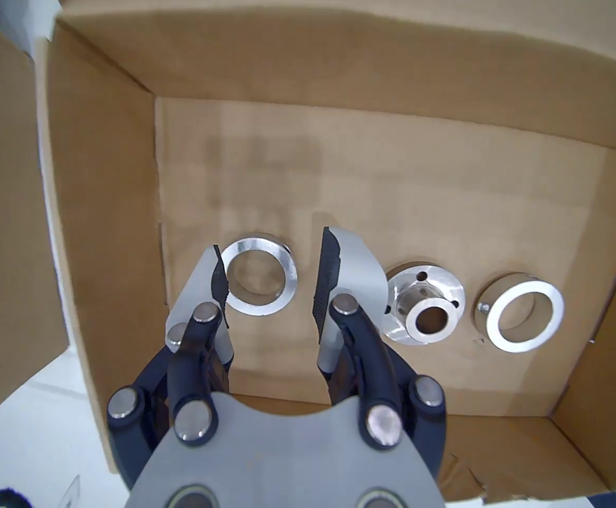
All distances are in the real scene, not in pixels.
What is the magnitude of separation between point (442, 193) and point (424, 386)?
11.4cm

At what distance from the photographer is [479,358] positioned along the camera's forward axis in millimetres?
181

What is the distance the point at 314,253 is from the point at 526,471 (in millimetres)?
198

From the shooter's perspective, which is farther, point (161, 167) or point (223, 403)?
point (161, 167)

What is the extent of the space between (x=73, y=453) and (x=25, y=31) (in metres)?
0.36

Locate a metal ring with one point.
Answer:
(259, 276)

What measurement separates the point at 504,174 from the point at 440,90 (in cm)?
6.9

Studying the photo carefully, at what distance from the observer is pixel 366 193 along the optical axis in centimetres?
14.7

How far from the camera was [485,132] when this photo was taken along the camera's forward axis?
0.14 m

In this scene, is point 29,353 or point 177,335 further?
point 29,353

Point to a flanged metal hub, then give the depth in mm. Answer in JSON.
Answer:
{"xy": [425, 309], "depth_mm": 149}

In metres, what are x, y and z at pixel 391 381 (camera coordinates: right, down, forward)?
(0.022, 0.035, 0.069)

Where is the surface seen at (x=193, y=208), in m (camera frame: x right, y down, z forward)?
(-0.072, -0.028, 0.147)

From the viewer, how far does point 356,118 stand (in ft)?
0.45

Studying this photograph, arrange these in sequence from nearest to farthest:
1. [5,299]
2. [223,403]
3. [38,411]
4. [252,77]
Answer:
[223,403] → [252,77] → [5,299] → [38,411]

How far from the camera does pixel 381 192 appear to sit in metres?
0.15

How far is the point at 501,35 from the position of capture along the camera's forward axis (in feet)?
0.24

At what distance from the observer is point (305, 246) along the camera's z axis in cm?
15.6

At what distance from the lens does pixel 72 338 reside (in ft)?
0.59
